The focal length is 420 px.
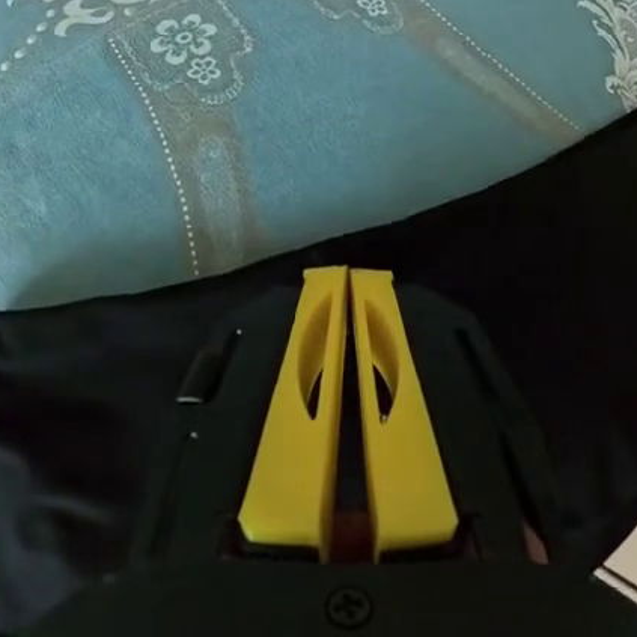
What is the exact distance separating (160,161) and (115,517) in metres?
0.22

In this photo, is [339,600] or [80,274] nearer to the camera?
[339,600]

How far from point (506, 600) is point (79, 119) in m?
0.33

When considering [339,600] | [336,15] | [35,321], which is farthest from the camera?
[336,15]

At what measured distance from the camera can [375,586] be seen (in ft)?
0.17

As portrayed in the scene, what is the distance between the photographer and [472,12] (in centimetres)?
28.7

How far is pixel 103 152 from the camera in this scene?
0.25 metres

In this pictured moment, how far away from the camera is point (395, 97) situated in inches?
10.79

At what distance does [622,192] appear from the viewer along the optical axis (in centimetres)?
28.4

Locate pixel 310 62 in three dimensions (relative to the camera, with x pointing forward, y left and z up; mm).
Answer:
(268, 8, 181)

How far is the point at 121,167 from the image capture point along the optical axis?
250mm

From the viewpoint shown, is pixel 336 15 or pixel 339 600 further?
pixel 336 15

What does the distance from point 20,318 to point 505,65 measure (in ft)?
1.29

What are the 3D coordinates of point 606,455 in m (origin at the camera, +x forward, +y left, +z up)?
(0.257, -0.208, -0.104)

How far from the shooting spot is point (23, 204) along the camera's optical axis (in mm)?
240

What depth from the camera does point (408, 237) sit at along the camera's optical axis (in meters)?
0.26

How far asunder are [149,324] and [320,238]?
11.5cm

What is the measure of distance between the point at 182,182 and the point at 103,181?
55 mm

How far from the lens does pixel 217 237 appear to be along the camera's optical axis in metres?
0.26

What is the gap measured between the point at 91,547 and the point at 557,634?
0.26 metres

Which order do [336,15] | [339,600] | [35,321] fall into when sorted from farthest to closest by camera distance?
[336,15] → [35,321] → [339,600]

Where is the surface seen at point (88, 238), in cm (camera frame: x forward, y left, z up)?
(24.6, 14.8, 4.9)

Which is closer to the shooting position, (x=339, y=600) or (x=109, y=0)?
(x=339, y=600)
